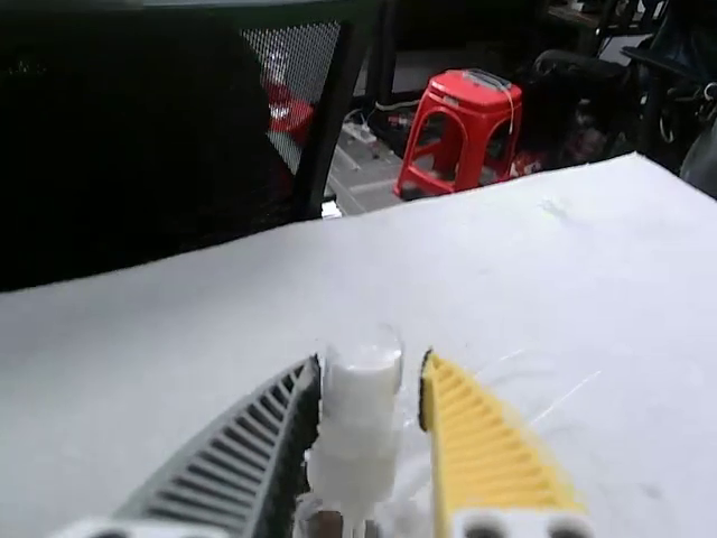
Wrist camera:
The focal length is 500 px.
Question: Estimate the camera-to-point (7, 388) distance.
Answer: It's roughly 28.7 centimeters from the lens.

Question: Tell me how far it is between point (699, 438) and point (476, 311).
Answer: Around 15.3 centimeters, point to point.

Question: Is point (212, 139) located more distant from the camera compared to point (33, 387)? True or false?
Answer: true

